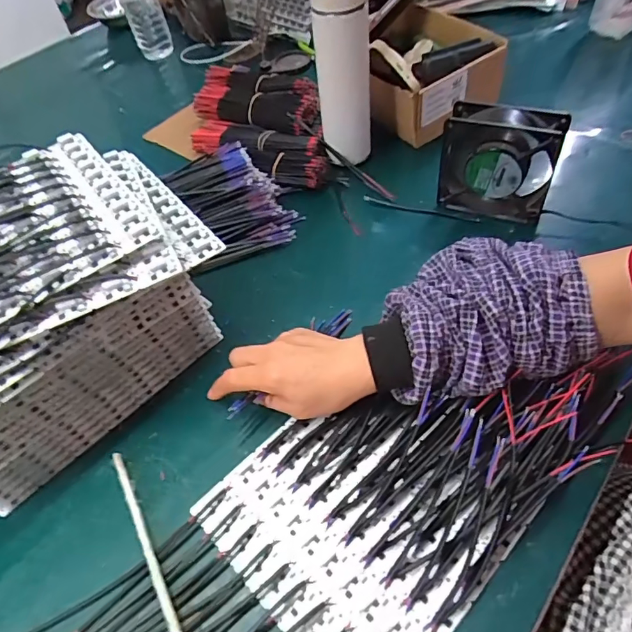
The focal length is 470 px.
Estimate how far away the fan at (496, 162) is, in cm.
53.4
